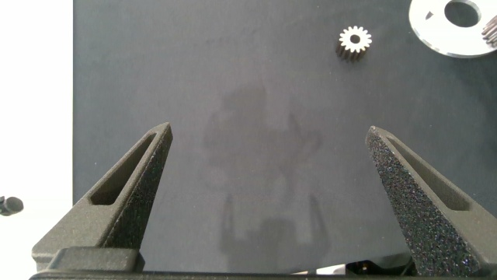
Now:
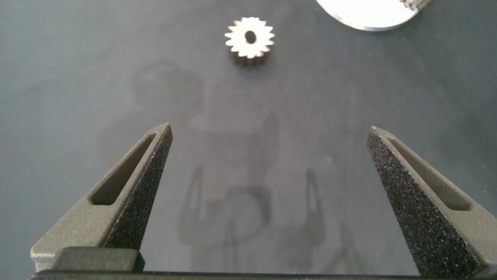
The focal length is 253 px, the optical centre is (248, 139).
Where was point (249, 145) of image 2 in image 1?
[333, 109]
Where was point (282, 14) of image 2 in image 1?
[381, 31]
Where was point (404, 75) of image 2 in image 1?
[469, 95]
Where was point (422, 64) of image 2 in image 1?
[490, 91]
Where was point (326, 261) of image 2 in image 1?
[364, 201]
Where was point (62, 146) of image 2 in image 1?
[218, 77]
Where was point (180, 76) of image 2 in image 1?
[299, 55]
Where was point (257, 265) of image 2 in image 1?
[315, 185]
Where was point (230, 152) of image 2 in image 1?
[318, 109]
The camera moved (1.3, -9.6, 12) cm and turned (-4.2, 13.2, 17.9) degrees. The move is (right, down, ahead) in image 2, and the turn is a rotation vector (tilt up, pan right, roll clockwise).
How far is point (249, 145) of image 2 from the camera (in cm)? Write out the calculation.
Match in image 1: (333, 109)
Lens distortion: small
Without the rotation = (333, 109) rotated by (4.2, -13.2, -17.9) degrees = (258, 77)
Disparity in y = 77 − 145 = -68 px
Pixels from centre = 77 − 139 = -62 px
Depth = (focal length × move down − pixels from centre × move ahead) ÷ disparity = (253 × (-9.6) − (-62) × 12) ÷ (-68) = (-2428.8 − (-744)) ÷ (-68) = -1684.8 ÷ (-68) = 24.8 cm
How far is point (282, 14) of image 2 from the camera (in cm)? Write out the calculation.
Match in image 1: (381, 31)
Lens distortion: small
Without the rotation = (381, 31) rotated by (4.2, -13.2, -17.9) degrees = (278, -9)
Disparity in y = -9 − 14 = -23 px
Pixels from centre = -9 − 139 = -148 px
Depth = (focal length × move down − pixels from centre × move ahead) ÷ disparity = (253 × (-9.6) − (-148) × 12) ÷ (-23) = (-2428.8 − (-1776)) ÷ (-23) = -652.8 ÷ (-23) = 28.4 cm
